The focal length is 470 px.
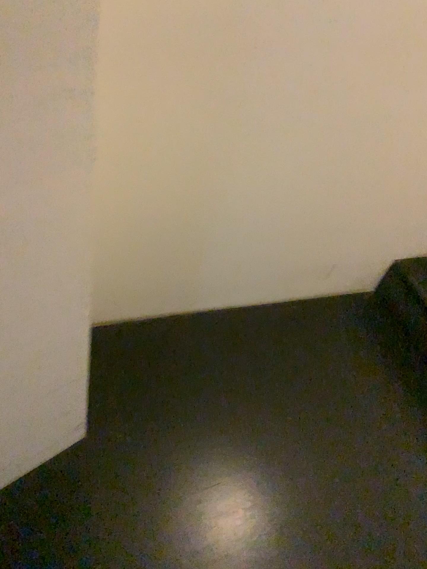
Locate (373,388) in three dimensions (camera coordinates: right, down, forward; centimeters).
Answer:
(54, 37, 160)

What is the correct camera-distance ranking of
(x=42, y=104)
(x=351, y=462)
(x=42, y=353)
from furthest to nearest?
(x=351, y=462)
(x=42, y=353)
(x=42, y=104)

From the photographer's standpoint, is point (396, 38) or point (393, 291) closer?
point (396, 38)

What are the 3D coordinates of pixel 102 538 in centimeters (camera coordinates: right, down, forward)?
(-26, 62, 113)

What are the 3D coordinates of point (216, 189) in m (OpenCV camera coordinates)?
(0.01, -0.24, 1.27)

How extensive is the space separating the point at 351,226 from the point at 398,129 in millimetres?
361

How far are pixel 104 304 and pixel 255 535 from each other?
776 millimetres

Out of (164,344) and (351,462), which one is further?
(164,344)

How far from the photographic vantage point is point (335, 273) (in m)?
1.75

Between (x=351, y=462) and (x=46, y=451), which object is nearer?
(x=46, y=451)

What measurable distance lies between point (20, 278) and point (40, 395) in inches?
14.6

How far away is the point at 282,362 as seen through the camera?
5.23 feet

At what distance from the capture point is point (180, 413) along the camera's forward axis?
4.56ft

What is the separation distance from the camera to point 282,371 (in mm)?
1568

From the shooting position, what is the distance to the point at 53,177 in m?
0.64

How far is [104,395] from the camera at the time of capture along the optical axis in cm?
138

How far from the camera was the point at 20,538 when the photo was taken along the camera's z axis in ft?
3.64

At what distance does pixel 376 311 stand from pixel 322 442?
2.14 ft

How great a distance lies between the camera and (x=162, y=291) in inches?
60.4

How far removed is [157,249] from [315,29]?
2.28 feet

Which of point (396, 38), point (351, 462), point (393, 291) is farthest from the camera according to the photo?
point (393, 291)

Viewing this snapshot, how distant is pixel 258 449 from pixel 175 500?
28 centimetres

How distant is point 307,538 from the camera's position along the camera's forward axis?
1225 millimetres
